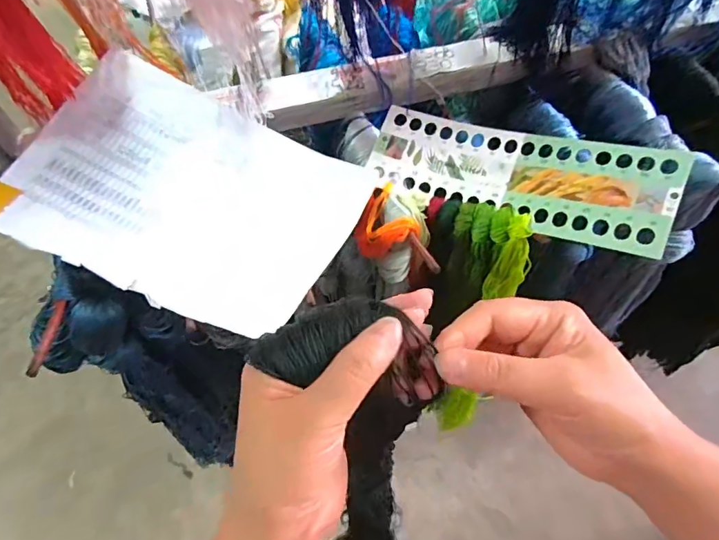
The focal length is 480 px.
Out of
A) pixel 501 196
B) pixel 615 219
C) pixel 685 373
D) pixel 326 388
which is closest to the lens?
pixel 326 388

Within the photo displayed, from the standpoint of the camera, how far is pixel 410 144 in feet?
1.547

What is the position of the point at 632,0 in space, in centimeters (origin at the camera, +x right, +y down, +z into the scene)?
(29.8, -29.5, 52.2)

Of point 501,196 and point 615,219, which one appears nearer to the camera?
point 615,219

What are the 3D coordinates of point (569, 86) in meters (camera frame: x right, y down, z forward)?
(0.256, -0.224, 0.583)

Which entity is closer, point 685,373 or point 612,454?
point 612,454

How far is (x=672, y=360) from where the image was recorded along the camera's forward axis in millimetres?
879

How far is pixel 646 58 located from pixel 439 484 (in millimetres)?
1133

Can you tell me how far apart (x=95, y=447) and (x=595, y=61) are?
5.072 ft

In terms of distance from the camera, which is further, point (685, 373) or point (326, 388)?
point (685, 373)

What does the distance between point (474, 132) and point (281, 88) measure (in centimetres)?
20.4

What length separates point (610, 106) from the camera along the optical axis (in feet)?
1.814

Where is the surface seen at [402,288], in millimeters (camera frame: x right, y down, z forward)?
(47, 20, 526)

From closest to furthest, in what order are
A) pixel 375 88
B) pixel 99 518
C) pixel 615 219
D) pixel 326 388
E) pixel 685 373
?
pixel 326 388
pixel 615 219
pixel 375 88
pixel 99 518
pixel 685 373

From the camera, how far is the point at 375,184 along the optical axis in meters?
0.456

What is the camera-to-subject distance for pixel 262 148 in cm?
46.9

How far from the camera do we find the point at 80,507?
4.353 ft

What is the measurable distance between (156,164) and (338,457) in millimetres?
338

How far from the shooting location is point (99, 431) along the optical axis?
56.21 inches

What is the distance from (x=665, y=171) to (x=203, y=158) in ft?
1.316

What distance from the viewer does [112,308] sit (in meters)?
0.431

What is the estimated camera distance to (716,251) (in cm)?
74.9

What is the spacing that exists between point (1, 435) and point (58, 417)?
0.196 metres
